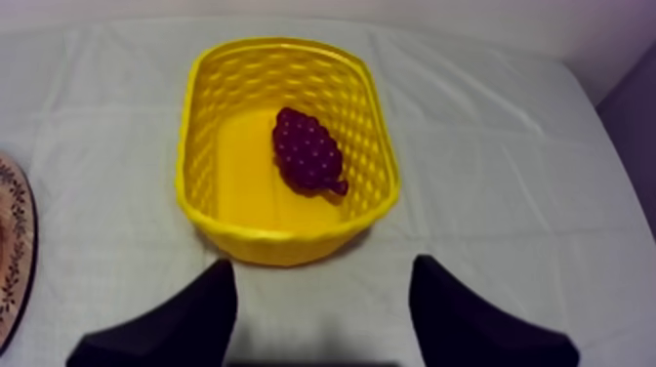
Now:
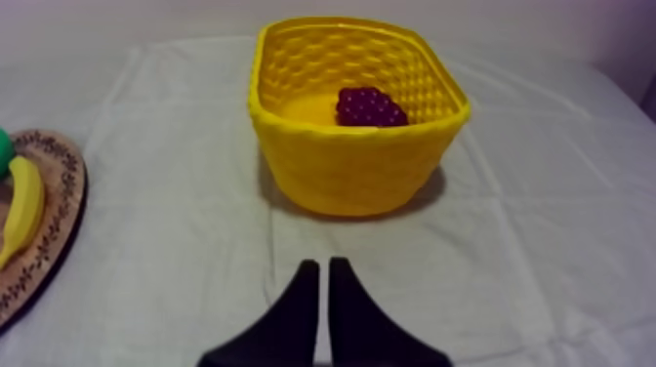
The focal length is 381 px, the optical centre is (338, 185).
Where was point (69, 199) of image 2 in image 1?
[23, 237]
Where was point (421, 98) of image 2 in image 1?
[358, 140]
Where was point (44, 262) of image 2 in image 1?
[11, 305]
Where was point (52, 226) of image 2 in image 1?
[11, 267]
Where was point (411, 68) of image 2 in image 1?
[354, 99]
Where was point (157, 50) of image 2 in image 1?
[98, 32]
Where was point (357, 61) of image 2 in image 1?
[299, 79]
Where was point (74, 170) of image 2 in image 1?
[23, 202]
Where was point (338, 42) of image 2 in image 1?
[279, 61]
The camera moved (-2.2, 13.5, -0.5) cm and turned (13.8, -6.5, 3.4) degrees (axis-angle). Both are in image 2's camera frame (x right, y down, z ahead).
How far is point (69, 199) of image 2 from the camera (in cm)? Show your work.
Same point in image 1: (23, 237)
Lens distortion: too large to triangulate
Depth by eye ≈ 31.7 cm
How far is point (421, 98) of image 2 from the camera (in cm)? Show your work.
Same point in image 1: (358, 140)
Lens distortion: small
Corrected for the turn = (358, 140) rotated by (-13.8, 6.5, -3.4) degrees = (402, 230)
Disparity in y = 230 − 98 = 132 px
Pixels from centre = 230 − 185 = 45 px
Depth = (focal length × move down − pixels from centre × move ahead) / disparity = (381 × 13.5 − 45 × (-0.5)) / 132 = (5143.5 − (-22.5)) / 132 = 5166 / 132 = 39.1 cm
